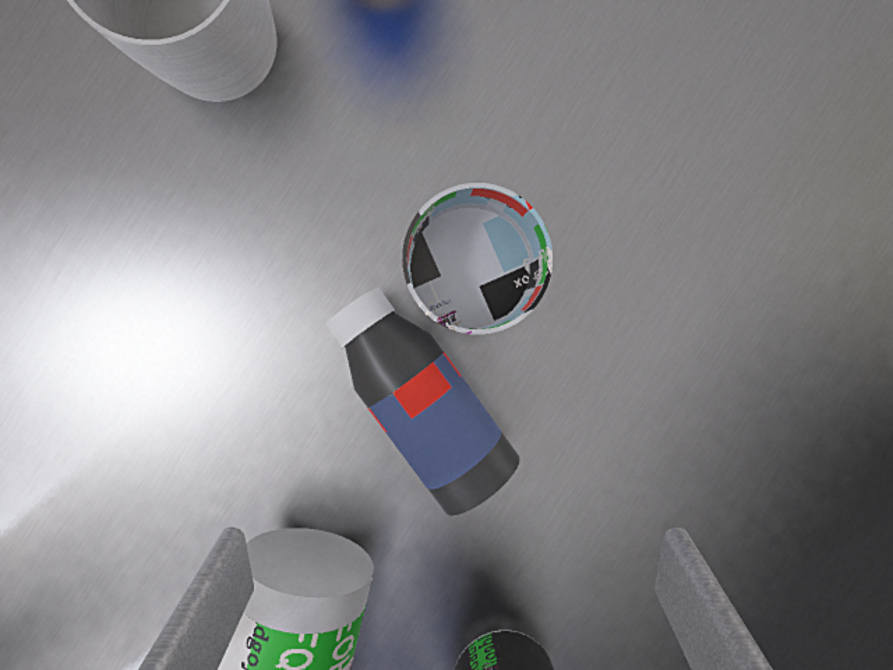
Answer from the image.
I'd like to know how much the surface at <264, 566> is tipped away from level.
Approx. 90°
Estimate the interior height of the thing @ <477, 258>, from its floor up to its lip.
Approx. 38 mm
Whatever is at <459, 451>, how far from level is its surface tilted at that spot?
Approx. 7°
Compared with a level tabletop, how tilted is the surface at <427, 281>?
Approx. 0°
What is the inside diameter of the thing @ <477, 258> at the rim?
Approx. 60 mm
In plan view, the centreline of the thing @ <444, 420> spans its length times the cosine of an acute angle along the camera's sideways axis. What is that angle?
Approx. 54°
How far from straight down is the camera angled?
Approx. 3°
